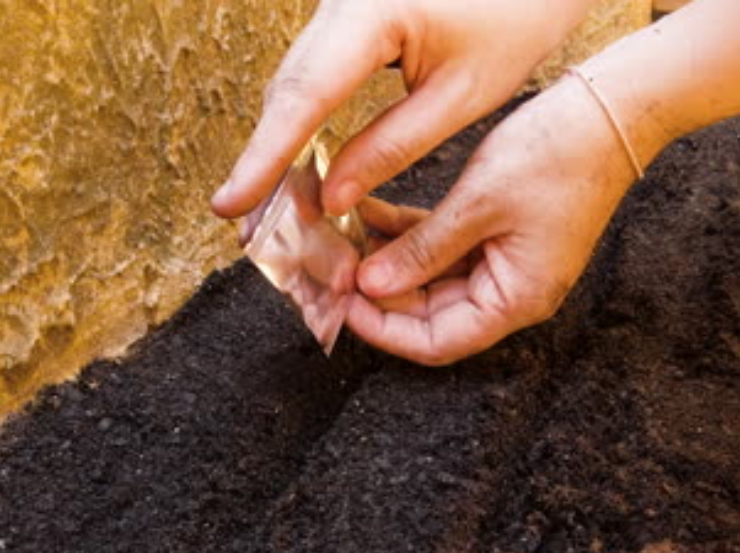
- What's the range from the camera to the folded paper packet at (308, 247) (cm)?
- 54.8 cm
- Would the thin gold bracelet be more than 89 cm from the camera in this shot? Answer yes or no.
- no
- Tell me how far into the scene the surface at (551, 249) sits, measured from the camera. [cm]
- 55.5 cm
